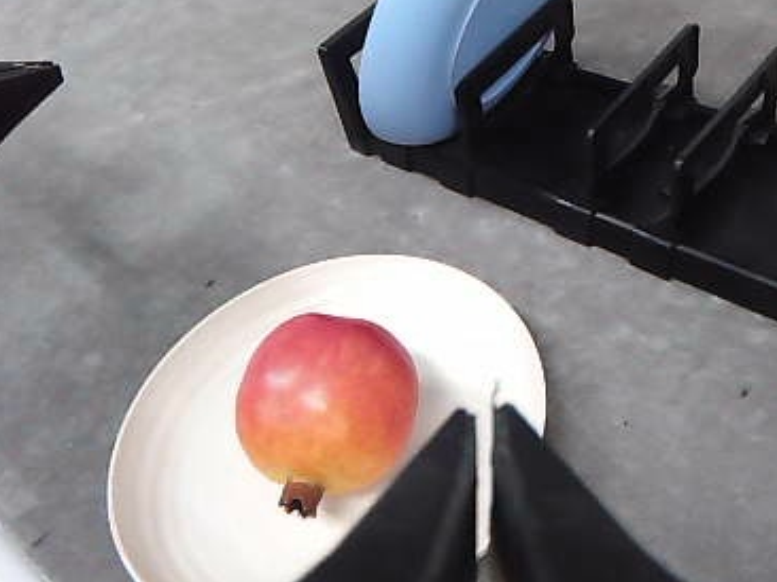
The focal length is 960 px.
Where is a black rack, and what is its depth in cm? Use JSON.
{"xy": [720, 200], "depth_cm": 51.9}
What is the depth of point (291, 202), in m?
0.59
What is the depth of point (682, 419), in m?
0.44
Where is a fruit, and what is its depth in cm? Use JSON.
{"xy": [327, 394], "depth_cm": 39.3}
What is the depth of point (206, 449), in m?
0.46
